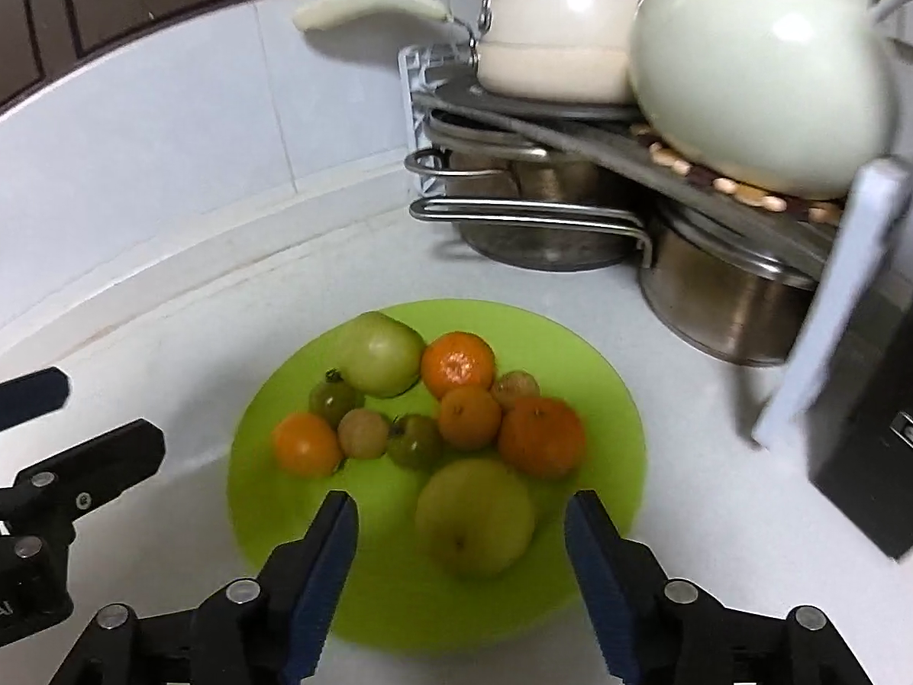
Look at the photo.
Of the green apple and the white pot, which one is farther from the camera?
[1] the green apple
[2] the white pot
1

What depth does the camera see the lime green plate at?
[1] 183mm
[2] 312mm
1

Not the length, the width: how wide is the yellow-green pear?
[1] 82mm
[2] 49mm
2

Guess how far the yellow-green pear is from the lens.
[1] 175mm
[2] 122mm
1

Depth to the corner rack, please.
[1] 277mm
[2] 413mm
1

